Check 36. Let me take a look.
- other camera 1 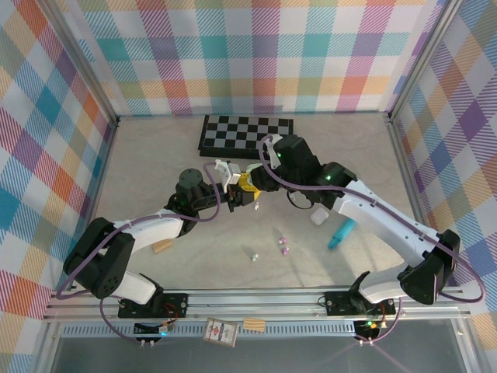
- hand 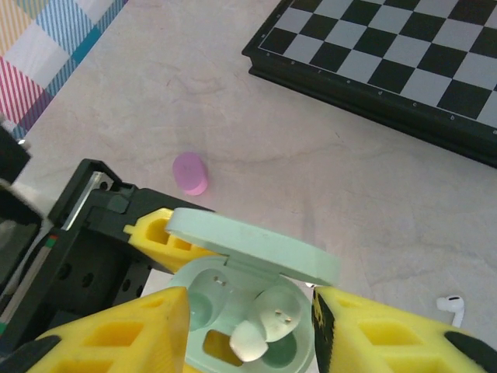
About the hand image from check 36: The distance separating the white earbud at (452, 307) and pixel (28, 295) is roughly 33.3 cm.
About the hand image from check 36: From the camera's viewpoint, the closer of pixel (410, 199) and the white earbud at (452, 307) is the white earbud at (452, 307).
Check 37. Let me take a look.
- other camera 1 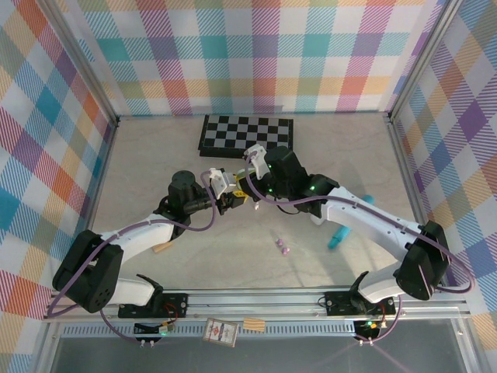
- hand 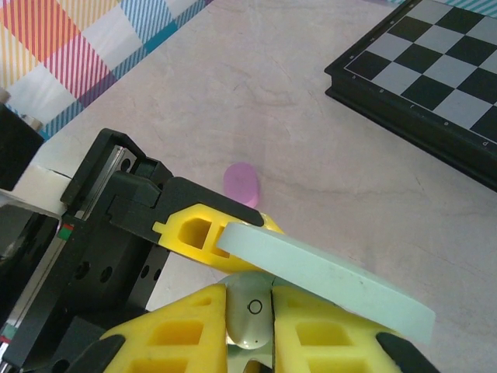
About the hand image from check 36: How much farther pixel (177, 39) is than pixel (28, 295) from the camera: 42.5 cm.
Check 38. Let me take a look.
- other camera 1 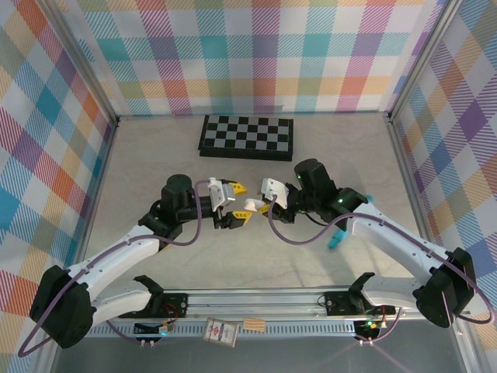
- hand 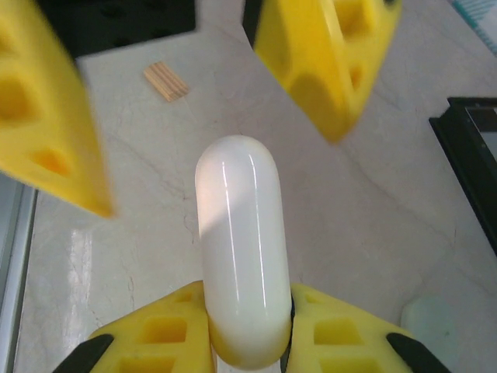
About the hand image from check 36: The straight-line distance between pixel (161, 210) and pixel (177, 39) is 49.7 cm.
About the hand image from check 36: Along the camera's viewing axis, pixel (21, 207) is 12.5 cm out.
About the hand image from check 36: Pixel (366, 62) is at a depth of 37.1 cm.
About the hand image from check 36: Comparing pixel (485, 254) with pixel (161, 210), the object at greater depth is pixel (485, 254).
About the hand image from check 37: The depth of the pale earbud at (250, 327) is 8.3 cm.
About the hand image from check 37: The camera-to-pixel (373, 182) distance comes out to 34.8 cm.
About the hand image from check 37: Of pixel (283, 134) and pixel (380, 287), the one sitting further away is pixel (283, 134).
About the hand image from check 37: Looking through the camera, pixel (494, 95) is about 31.7 cm away.
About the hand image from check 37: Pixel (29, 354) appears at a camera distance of 9.3 cm.
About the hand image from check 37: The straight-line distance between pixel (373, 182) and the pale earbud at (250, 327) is 30.5 cm.
